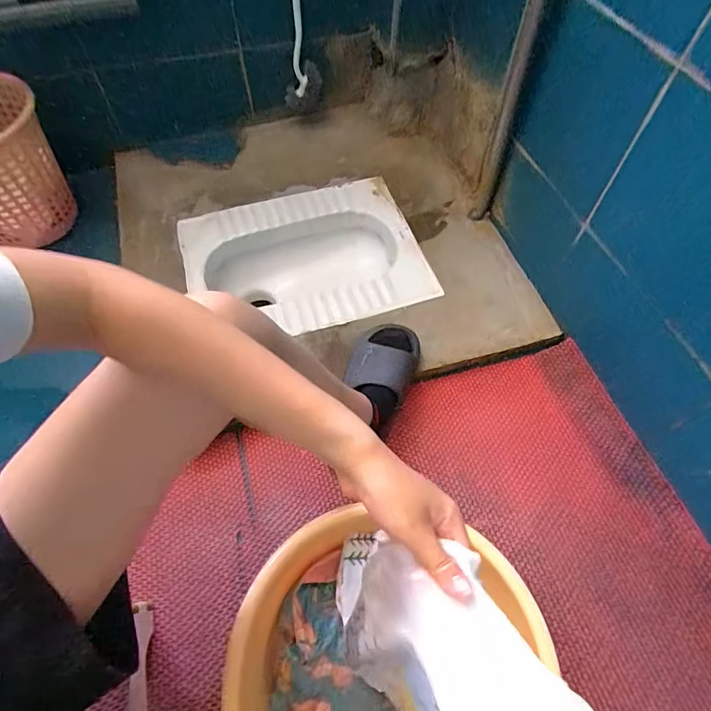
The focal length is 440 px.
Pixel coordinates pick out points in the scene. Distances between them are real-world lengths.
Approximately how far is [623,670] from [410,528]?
0.532 metres

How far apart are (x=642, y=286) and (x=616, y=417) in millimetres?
231

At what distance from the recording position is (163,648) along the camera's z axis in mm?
612

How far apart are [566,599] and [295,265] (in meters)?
0.846

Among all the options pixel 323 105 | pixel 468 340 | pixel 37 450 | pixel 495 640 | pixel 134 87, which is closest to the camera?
pixel 495 640

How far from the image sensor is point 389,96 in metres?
1.121

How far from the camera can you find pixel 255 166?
1142 millimetres

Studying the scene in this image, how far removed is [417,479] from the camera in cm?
31.1

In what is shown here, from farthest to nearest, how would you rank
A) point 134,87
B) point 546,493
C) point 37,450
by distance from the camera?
point 134,87 > point 546,493 > point 37,450

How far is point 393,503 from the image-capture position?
0.308 meters

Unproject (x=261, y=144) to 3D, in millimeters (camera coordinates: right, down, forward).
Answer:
(-236, -529, 1114)

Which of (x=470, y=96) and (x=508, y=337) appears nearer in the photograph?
(x=508, y=337)

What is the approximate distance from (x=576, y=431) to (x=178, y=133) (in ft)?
3.655

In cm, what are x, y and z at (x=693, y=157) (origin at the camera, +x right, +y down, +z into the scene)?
(45.2, -26.5, 59.5)

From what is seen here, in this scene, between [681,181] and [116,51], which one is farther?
[116,51]

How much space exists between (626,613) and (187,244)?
1.064 m

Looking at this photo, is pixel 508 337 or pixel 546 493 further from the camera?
pixel 508 337

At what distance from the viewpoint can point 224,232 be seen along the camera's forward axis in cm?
103.4

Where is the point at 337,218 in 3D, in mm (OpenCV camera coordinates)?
(-42, -321, 1043)

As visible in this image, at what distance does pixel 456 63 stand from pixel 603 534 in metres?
1.007

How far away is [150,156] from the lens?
1.041 metres

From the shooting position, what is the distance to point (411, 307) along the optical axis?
0.880 metres

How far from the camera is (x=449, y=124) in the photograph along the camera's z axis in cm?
110.6
